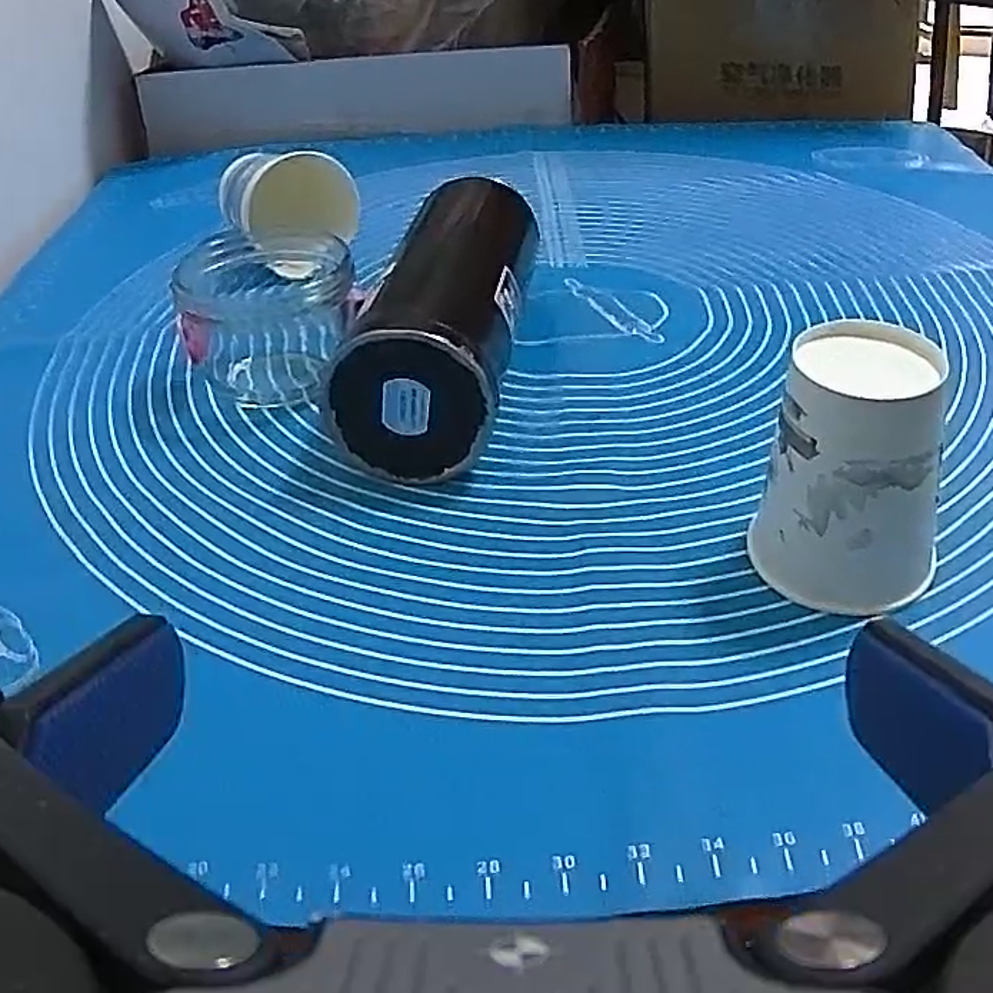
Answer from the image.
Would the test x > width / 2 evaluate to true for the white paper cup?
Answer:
Yes.
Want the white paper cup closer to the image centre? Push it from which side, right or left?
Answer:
Right.
